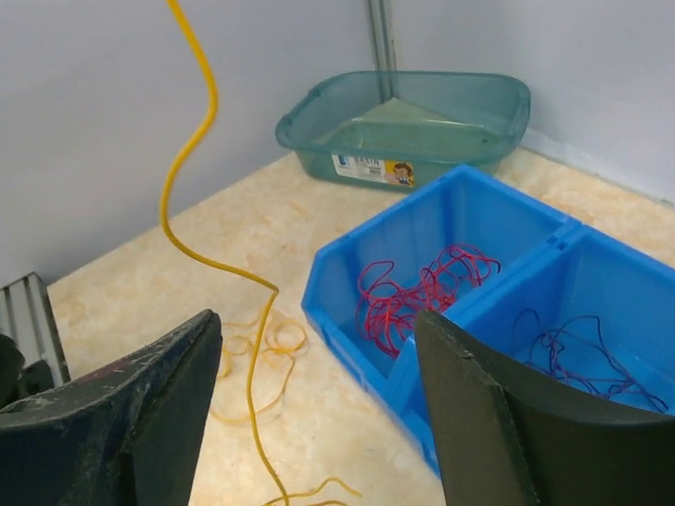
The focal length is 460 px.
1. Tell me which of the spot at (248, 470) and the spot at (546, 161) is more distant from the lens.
spot at (546, 161)
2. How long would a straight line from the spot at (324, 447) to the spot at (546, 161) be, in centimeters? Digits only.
51.3
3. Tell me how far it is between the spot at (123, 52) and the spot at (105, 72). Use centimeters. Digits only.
3.8
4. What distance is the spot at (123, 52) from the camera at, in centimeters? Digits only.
64.1
